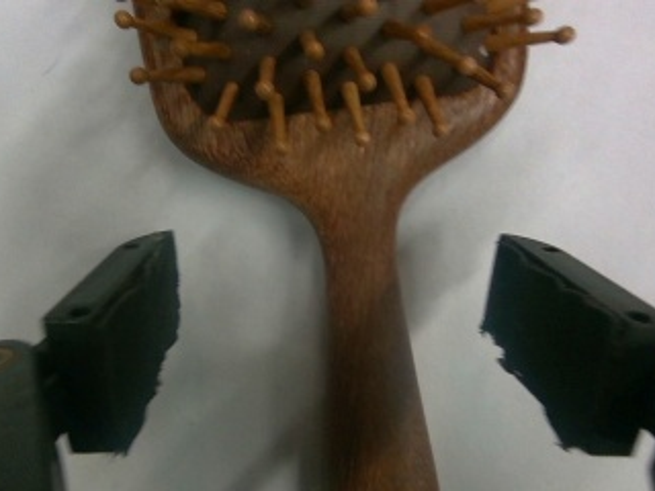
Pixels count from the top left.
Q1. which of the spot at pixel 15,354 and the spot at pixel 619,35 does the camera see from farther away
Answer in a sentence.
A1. Of the spot at pixel 15,354 and the spot at pixel 619,35, the one farther from the camera is the spot at pixel 619,35.

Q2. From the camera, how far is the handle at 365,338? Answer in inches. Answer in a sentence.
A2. Seen from the camera, the handle at 365,338 lies at a depth of 3.4 inches.

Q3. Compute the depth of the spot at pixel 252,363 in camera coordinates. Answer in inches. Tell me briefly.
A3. The spot at pixel 252,363 sits 4.6 inches from the camera.

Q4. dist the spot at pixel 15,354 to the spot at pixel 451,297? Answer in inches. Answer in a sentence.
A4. The Euclidean distance from the spot at pixel 15,354 to the spot at pixel 451,297 measures 3.9 inches.

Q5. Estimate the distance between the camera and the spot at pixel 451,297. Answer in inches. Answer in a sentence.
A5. The estimated depth of the spot at pixel 451,297 from the camera is 4.8 inches.

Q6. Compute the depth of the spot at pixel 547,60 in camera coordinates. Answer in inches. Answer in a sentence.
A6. In this image, the depth of the spot at pixel 547,60 is roughly 4.5 inches.

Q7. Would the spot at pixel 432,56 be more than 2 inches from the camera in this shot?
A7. Yep.

